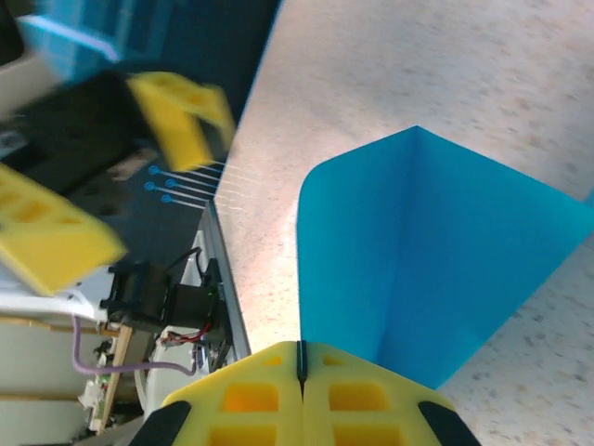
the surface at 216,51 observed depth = 0.689 m
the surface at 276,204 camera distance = 0.436 m
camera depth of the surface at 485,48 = 0.202 m
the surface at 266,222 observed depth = 0.451 m
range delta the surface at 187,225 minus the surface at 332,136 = 0.478 m
